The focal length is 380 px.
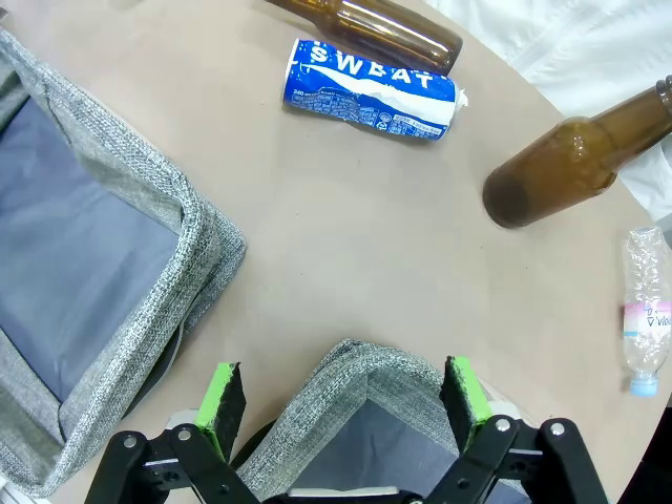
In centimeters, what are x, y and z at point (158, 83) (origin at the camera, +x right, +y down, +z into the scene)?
(-15.2, -15.1, 27.3)

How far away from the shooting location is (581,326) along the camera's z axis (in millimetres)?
298

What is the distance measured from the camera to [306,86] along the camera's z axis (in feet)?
0.808

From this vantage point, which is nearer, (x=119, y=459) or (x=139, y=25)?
(x=119, y=459)

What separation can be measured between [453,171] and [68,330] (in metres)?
0.329

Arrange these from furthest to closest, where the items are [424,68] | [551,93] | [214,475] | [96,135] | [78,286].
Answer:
[551,93]
[424,68]
[78,286]
[96,135]
[214,475]

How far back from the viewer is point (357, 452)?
24.5 cm

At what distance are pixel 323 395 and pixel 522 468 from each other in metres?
0.105

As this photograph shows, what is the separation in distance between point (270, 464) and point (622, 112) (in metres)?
0.270

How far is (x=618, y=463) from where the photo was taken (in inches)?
11.23

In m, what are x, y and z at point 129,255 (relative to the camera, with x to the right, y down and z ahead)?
(-0.149, -0.003, 0.246)

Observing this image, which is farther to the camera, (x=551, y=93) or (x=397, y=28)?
(x=551, y=93)

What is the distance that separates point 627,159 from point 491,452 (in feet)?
0.632

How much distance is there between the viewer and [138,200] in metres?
0.240

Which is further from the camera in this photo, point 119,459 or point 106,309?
point 106,309

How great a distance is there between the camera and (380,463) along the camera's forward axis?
24.6 centimetres

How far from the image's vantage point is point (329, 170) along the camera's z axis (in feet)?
0.928

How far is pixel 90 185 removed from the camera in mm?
248

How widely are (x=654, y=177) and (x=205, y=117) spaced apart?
499 mm

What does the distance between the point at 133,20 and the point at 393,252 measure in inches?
13.08

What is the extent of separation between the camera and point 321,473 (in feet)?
0.786

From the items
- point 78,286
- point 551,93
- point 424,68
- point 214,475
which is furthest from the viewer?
point 551,93

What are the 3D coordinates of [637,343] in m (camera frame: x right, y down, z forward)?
(0.300, 0.083, 0.284)
